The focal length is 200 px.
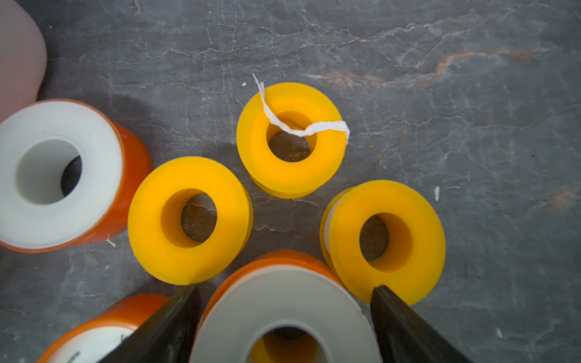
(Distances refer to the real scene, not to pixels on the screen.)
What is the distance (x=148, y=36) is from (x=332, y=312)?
19.0 cm

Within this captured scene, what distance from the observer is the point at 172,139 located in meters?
0.130

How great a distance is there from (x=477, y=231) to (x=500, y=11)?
159 millimetres

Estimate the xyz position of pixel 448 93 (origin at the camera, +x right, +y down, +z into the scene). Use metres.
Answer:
(0.116, -0.057, 0.143)

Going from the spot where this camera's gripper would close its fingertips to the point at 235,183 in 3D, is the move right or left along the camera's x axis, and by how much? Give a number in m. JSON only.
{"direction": "left", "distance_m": 0.026}

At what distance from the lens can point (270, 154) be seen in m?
0.105

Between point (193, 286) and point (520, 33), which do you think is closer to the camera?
point (193, 286)

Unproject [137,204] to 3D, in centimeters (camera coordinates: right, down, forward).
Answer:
(-7.1, 1.1, 9.9)

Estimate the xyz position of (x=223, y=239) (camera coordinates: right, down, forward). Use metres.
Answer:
(-0.030, 0.027, 0.099)

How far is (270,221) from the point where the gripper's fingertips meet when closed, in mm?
41

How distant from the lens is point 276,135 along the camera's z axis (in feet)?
0.435

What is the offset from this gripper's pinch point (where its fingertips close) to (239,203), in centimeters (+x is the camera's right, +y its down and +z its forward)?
(-2.3, -4.0, 0.7)

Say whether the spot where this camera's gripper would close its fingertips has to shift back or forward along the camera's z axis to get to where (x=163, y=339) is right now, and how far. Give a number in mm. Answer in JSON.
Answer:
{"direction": "back", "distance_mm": 25}

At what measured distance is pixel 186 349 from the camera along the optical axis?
0.085 m

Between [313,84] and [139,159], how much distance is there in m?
0.116

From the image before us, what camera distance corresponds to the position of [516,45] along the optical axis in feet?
0.496

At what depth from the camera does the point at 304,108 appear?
0.365ft

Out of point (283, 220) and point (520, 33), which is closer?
point (283, 220)

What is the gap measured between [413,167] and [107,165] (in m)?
0.176

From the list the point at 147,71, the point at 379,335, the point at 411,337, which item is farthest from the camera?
the point at 147,71

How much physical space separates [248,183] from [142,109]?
3.28 inches

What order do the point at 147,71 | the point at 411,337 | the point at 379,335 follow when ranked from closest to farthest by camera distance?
the point at 411,337
the point at 379,335
the point at 147,71

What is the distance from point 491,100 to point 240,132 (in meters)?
0.176

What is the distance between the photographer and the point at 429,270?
0.324 ft

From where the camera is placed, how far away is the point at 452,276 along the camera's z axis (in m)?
0.124

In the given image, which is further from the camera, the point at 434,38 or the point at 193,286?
the point at 434,38

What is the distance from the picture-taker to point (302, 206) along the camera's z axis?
0.127 m
